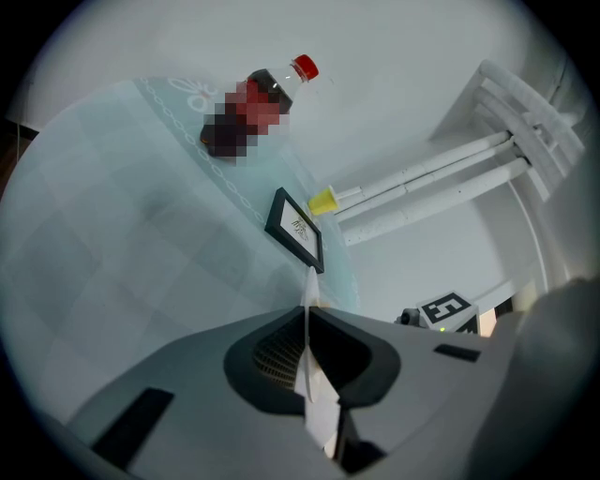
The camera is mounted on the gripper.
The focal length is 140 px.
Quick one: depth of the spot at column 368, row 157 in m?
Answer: 0.784 meters
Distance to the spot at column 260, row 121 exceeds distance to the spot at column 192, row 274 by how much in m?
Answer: 0.030 meters
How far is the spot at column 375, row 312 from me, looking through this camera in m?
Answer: 0.712 meters
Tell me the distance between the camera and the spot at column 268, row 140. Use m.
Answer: 0.337 meters
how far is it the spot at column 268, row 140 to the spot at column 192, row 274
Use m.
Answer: 0.388 meters
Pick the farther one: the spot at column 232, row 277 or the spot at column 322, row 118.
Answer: The spot at column 322, row 118
